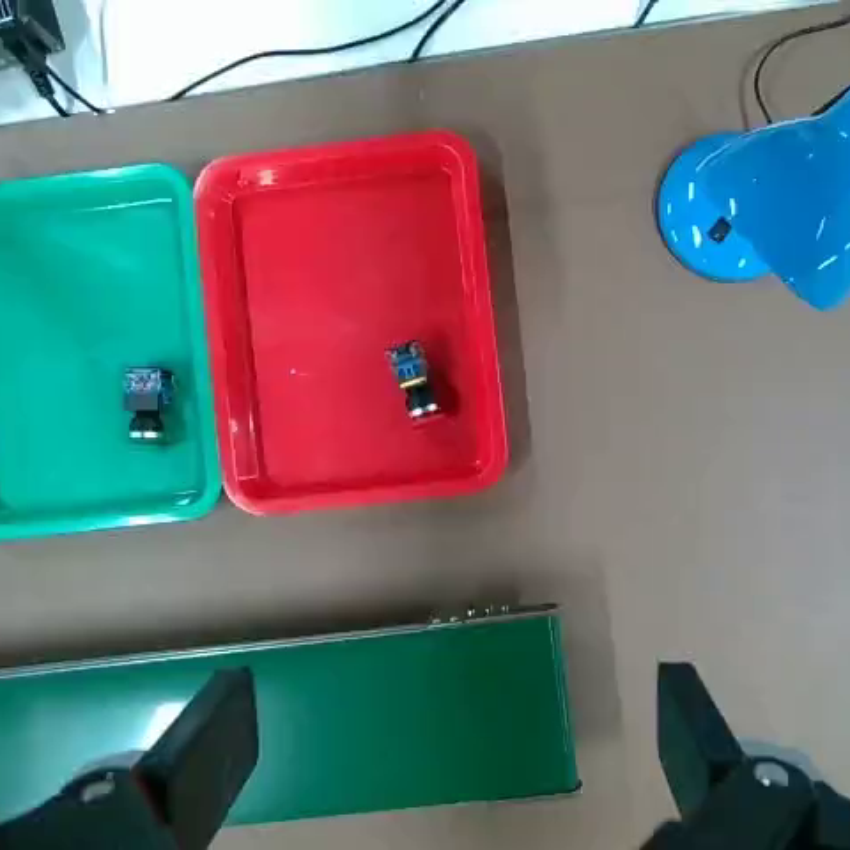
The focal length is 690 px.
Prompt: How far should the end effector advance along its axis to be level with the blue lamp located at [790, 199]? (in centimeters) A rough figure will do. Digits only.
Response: 21

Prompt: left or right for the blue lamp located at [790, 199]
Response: right

